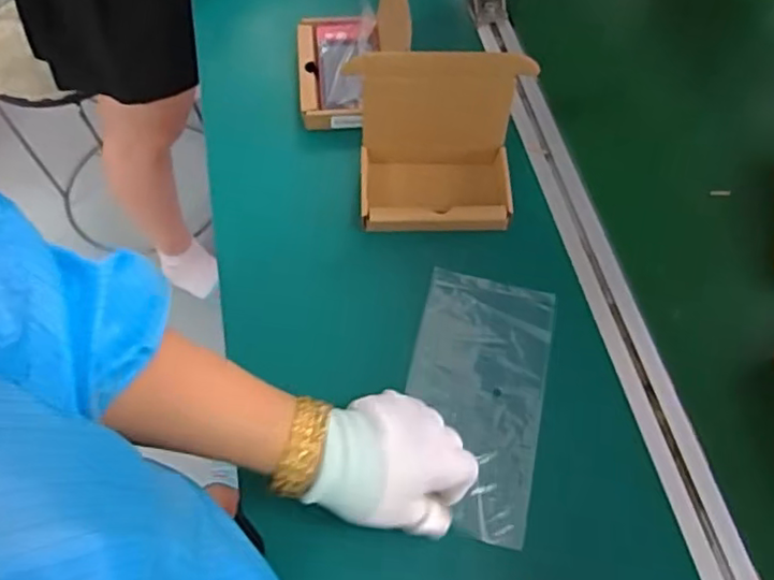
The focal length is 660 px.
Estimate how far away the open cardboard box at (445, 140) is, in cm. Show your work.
Opposite edges: (351, 70), (539, 70)
Actual size ≈ 16.2 cm
Size in pixels = 539 - 351 = 188 px
Distance from the camera = focal length × actual size / size in pixels = 660 × 16.2 / 188 = 56.9 cm
